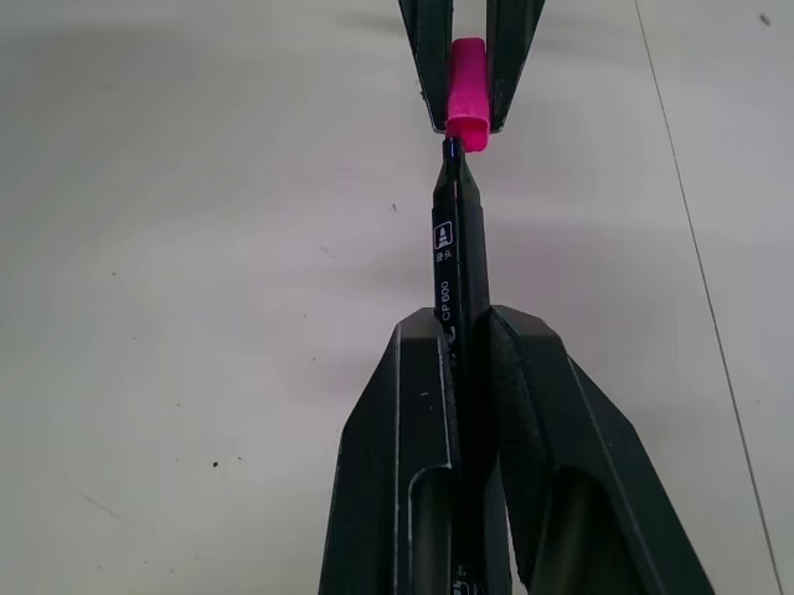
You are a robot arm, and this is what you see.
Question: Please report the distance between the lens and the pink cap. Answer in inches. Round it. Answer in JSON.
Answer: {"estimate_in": 5}

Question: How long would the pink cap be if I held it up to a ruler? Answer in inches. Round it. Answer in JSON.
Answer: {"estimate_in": 1}

